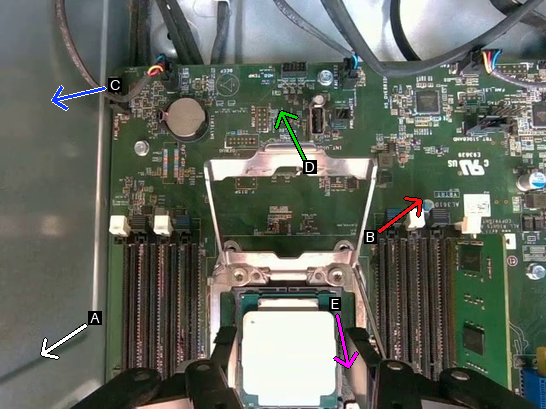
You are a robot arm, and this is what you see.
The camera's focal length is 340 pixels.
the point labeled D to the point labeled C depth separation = 38 millimetres
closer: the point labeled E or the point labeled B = the point labeled E
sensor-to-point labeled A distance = 126 millimetres
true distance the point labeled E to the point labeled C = 162 millimetres
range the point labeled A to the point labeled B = 175 millimetres
